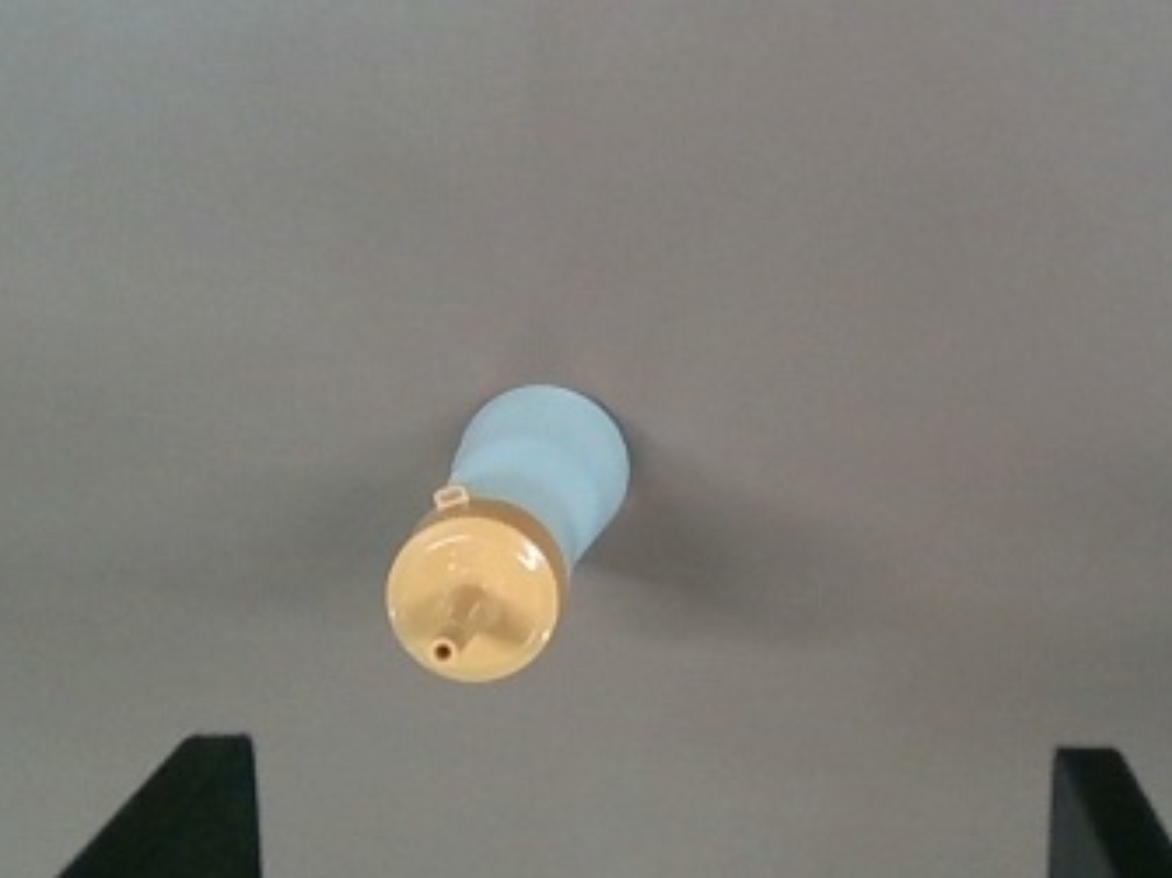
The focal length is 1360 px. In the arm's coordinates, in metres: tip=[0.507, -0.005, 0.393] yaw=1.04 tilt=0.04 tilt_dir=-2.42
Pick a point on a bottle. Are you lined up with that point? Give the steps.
Bottle: pixel (509, 540)
Spot straight below the gripper: (758, 329)
Offset right in the picture ≈ -0.072 m
Offset up in the picture ≈ -0.042 m
Picture right, in the arm's axes = (cos(yaw), sin(yaw)) = (cos(1.04), sin(1.04)) = (0.506, 0.862)
Picture up, in the arm's axes = (-sin(yaw), cos(yaw)) = (-0.862, 0.506)
Move = offset right * picture right + offset up * picture up = -0.072 * (0.506, 0.862) + (-0.042) * (-0.862, 0.506) = (0.000, -0.083) m
Goal = tip + move = (0.507, -0.005) + (0.000, -0.083) = (0.507, -0.088) m
Length of the move = sqrt(0.000^2 + (-0.083)^2) = 0.083 m
Lined up (within 0.02 m)? 0.083 >= 0.02, so no
